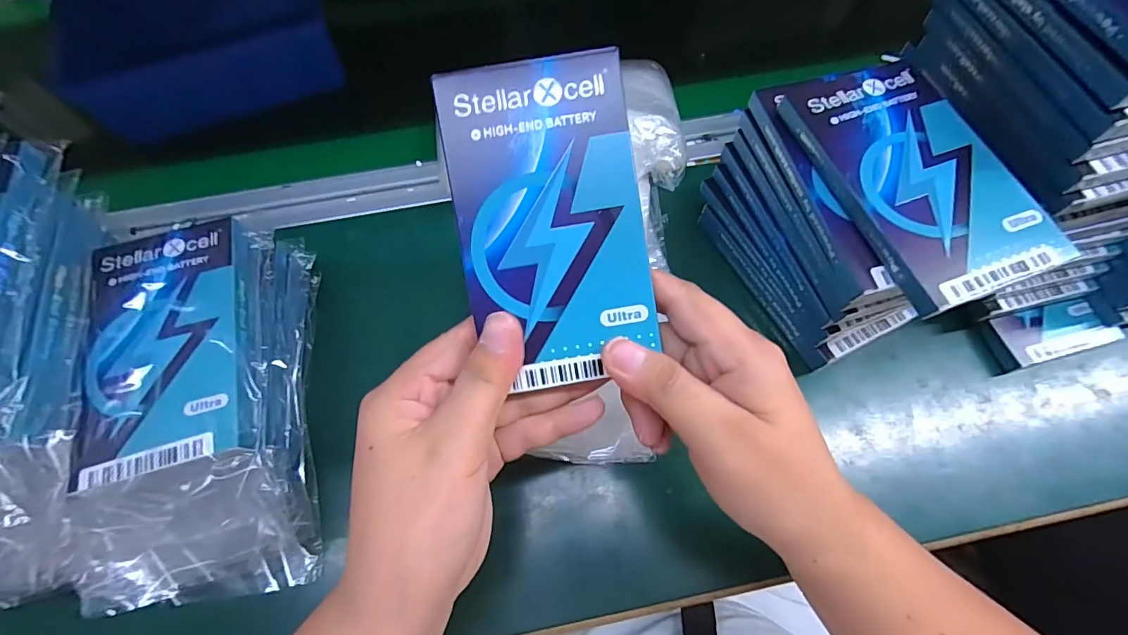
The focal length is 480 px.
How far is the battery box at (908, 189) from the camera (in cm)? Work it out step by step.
Edge pixels: (841, 75), (999, 288)
Physical size: about 13.4 cm
Apparent size = sqrt((999 - 841)^2 + (288 - 75)^2) = 265 px
Depth = focal length * physical size / apparent size = 480 * 13.4 / 265 = 24.3 cm
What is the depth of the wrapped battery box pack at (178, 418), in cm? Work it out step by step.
Edge pixels: (191, 225), (195, 601)
Physical size: about 21.3 cm
Apparent size = sqrt((195 - 191)^2 + (601 - 225)^2) = 376 px
Depth = focal length * physical size / apparent size = 480 * 21.3 / 376 = 27.2 cm
